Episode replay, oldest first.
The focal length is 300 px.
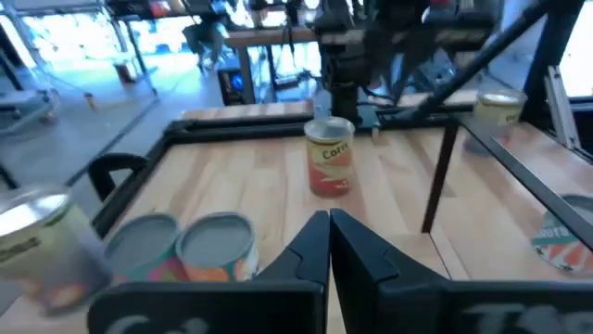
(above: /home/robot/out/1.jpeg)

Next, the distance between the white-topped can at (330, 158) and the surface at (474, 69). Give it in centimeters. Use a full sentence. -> The white-topped can at (330, 158) and the surface at (474, 69) are 35.2 cm apart.
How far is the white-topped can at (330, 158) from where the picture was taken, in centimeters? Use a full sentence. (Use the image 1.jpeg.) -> The distance from the camera to the white-topped can at (330, 158) is 39.7 cm.
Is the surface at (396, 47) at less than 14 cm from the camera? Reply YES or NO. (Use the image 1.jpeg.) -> NO
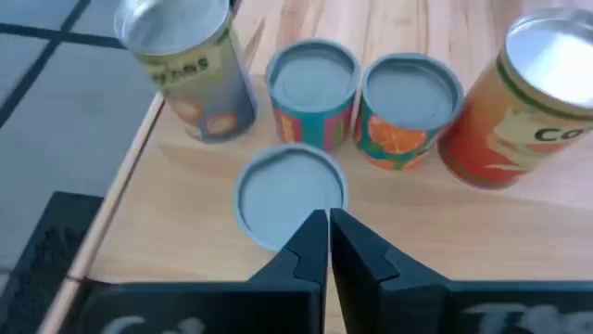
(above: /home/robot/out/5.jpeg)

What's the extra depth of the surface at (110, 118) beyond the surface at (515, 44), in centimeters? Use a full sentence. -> Relative to the surface at (515, 44), the surface at (110, 118) is further back by 111.6 cm.
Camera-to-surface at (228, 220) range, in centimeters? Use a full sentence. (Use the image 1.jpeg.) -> The range from the camera to the surface at (228, 220) is 27.1 cm.
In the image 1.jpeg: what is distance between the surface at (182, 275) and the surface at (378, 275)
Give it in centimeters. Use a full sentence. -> The 3D distance between the surface at (182, 275) and the surface at (378, 275) comes to 24.2 cm.
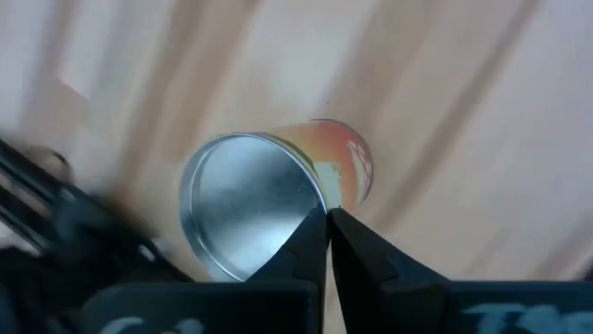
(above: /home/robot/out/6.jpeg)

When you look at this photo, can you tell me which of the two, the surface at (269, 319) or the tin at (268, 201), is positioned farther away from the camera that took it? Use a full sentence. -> Comparing how far the surface at (269, 319) and the tin at (268, 201) are from the camera, the farther is the tin at (268, 201).
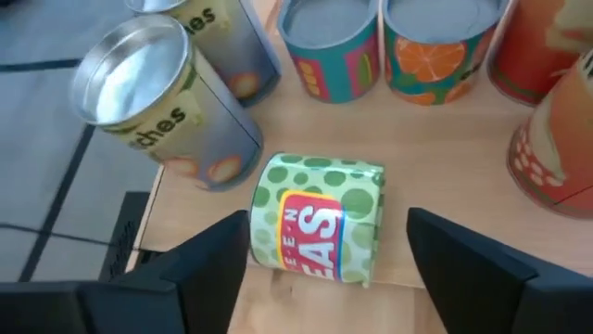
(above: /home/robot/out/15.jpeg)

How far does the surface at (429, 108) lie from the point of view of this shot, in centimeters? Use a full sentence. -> The distance from the camera to the surface at (429, 108) is 20.5 cm.
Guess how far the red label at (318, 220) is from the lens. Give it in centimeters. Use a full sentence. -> Measured from the camera, the red label at (318, 220) is 13.8 cm away.
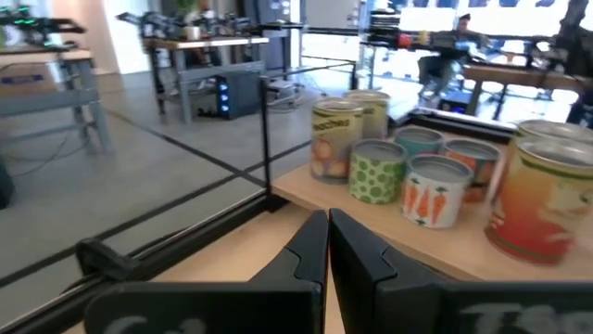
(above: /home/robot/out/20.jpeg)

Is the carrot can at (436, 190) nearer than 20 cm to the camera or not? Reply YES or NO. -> NO
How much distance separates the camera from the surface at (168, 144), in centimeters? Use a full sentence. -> The camera sees the surface at (168, 144) at a depth of 269.3 cm.
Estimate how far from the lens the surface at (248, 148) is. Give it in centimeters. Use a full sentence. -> The camera sees the surface at (248, 148) at a depth of 264.4 cm.
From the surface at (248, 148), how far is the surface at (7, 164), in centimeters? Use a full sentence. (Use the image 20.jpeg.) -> distance from the surface at (248, 148) to the surface at (7, 164) is roughly 183.4 cm
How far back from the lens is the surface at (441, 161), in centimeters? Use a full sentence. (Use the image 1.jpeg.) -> The z-distance from the camera to the surface at (441, 161) is 26.5 cm.
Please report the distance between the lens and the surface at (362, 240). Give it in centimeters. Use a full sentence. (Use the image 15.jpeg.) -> The distance from the camera to the surface at (362, 240) is 13.3 cm.
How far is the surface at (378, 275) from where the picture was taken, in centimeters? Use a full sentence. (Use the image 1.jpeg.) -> The surface at (378, 275) appears at a camera distance of 6.0 cm.
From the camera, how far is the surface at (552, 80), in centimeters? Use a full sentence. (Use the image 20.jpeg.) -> The photo places the surface at (552, 80) at a depth of 146.7 cm.
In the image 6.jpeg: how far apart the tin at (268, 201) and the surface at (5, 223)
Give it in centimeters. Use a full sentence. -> Going straight from the tin at (268, 201) to the surface at (5, 223) covers 39.3 cm.
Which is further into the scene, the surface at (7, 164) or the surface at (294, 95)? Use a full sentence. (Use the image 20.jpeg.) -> In terms of distance to the camera, between the surface at (7, 164) and the surface at (294, 95) the larger belongs to the surface at (294, 95).
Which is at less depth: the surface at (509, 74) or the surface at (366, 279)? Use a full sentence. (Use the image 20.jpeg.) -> Comparing the surface at (509, 74) and the surface at (366, 279), the smaller distance from the camera belongs to the surface at (366, 279).
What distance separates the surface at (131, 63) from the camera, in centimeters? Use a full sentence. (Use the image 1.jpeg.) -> The camera is separated from the surface at (131, 63) by 360.2 cm.
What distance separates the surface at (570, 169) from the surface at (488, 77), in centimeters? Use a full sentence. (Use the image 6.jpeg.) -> The surface at (570, 169) and the surface at (488, 77) are 8.8 cm apart.
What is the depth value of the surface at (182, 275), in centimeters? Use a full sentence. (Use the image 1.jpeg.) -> The depth at the surface at (182, 275) is 25.9 cm.
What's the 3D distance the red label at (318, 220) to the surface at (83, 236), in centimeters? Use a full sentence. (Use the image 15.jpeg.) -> The estimated distance from the surface at (83, 236) to the red label at (318, 220) is 151.0 cm.
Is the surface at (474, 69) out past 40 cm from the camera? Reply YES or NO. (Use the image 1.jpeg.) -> YES
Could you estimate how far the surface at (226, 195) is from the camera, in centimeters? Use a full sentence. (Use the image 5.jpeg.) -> The surface at (226, 195) appears at a camera distance of 23.0 cm.
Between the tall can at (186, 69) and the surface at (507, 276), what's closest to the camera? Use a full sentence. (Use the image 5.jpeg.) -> From the camera's viewpoint, the closer of the tall can at (186, 69) and the surface at (507, 276) is the tall can at (186, 69).
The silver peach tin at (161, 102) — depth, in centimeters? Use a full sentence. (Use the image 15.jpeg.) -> The silver peach tin at (161, 102) lies at roughly 13.7 cm from the camera.
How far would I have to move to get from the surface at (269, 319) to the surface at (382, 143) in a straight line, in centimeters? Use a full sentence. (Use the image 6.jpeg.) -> The distance from the surface at (269, 319) to the surface at (382, 143) is 22.7 cm.
